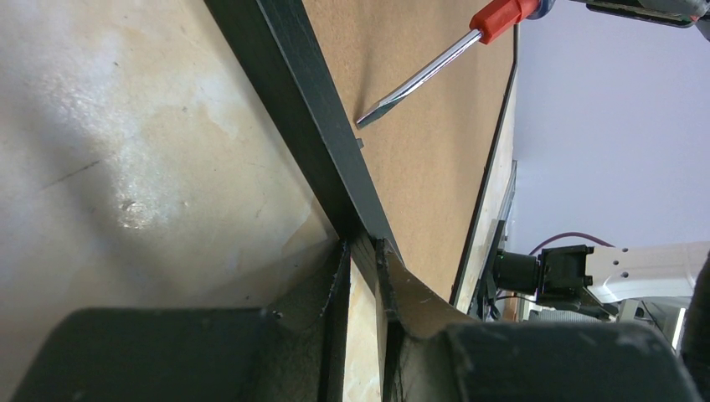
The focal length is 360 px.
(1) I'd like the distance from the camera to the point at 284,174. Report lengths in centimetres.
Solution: 11.6cm
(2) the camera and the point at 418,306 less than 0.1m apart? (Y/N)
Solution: Y
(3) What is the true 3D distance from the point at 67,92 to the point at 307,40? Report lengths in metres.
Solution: 0.058m
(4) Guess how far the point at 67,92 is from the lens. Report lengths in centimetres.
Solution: 6.3cm
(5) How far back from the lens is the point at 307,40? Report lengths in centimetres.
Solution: 9.9cm
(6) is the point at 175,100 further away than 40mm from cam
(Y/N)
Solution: Y
